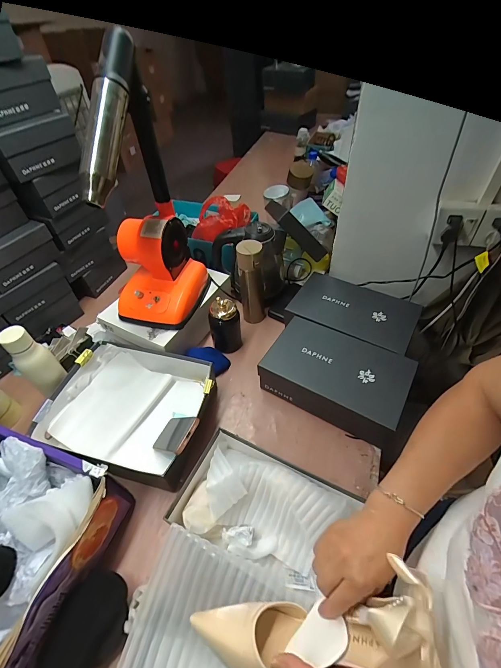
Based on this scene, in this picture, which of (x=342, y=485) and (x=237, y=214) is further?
(x=237, y=214)

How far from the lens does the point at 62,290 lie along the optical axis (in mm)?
873

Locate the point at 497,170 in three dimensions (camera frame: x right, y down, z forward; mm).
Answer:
(500, -332, 623)

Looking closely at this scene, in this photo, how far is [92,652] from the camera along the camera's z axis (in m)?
0.44

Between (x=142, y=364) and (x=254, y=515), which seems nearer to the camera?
(x=254, y=515)

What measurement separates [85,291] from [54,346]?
260 mm

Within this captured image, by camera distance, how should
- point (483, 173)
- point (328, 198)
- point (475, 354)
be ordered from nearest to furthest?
point (483, 173) < point (475, 354) < point (328, 198)

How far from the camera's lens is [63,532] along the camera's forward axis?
0.46m

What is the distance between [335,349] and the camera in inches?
27.17

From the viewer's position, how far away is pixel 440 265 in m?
0.74

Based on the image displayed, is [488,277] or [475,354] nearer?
[488,277]

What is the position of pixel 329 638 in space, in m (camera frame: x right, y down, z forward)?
(0.086, 0.329, 0.333)

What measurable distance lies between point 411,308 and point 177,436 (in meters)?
0.63

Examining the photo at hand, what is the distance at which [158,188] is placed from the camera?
0.66 metres

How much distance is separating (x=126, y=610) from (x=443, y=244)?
36.60 inches

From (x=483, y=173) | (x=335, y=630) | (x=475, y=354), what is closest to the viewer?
(x=335, y=630)

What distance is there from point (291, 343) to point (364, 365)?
165 millimetres

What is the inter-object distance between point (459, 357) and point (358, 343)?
1.081ft

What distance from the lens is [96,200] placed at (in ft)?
1.62

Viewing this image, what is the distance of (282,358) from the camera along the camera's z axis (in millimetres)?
681

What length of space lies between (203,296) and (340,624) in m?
0.67

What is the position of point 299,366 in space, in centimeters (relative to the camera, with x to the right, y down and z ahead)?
(10.6, 7.1, 66.7)

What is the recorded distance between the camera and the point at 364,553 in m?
0.34
